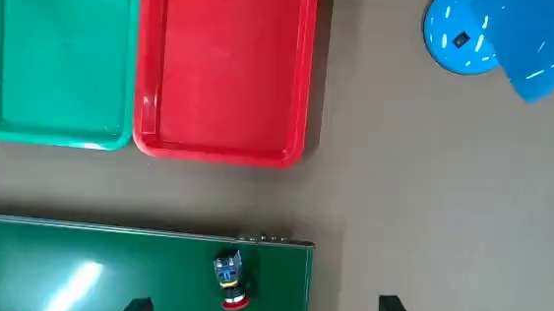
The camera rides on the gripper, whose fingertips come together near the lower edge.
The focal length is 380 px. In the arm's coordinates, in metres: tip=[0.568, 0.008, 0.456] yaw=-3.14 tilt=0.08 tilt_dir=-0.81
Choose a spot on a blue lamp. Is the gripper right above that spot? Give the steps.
Blue lamp: at (528, 23)
Where the gripper would land: (302, 183)
Error right in the image ≈ 0.177 m
Error up in the image ≈ 0.153 m
Image right, in the arm's axes = (cos(yaw), sin(yaw)) = (cos(-3.14), sin(-3.14)) = (-1.000, -0.002)
Image up, in the arm's axes = (-sin(yaw), cos(yaw)) = (0.002, -1.000)
Move = error right * image right + error up * image up = 0.177 * (-1.000, -0.002) + 0.153 * (0.002, -1.000) = (-0.177, -0.153) m
Target = tip + move = (0.568, 0.008) + (-0.177, -0.153) = (0.391, -0.145) m
Distance to move = sqrt((-0.177)^2 + (-0.153)^2) = 0.234 m
Lined up (within 0.02 m)? 0.234 >= 0.02, so no
